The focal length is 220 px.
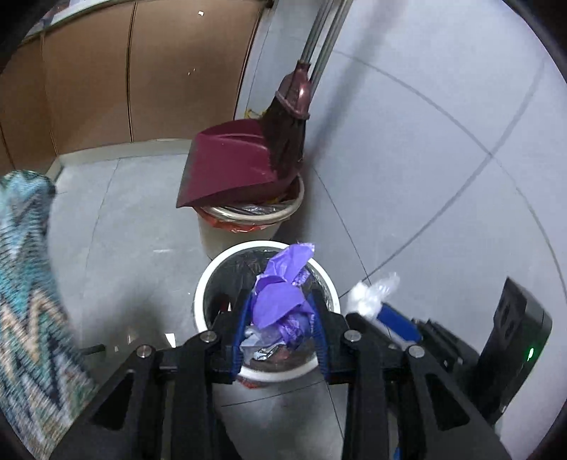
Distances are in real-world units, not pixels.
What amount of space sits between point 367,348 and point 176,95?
91.7 cm

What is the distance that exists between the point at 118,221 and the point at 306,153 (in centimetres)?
66.2

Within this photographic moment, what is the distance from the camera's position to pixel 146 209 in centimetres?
67.1

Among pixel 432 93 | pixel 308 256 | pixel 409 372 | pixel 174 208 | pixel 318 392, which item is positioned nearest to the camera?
pixel 409 372

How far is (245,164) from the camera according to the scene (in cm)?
46.8

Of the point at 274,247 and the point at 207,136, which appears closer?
the point at 274,247

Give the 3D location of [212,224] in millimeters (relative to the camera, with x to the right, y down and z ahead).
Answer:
(-134, -28, 416)

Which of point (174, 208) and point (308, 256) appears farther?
point (174, 208)

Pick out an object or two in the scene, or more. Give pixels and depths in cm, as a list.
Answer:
- crumpled purple wrapper [283, 293]: 10.7 cm
- dark red dustpan [233, 166]: 45.1 cm
- white bin [226, 258]: 37.0 cm
- broom [287, 117]: 32.9 cm

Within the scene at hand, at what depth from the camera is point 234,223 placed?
0.410 m

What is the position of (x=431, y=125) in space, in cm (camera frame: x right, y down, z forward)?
(21.2, -15.9, 22.0)

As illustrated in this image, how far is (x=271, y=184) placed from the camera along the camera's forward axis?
0.396 m

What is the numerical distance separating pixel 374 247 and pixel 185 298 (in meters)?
0.499

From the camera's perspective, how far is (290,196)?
490mm

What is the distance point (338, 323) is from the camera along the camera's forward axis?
87 mm

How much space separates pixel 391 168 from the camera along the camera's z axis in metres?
0.310

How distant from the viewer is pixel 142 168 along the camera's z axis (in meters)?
0.765

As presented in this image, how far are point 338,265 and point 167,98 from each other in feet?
2.739
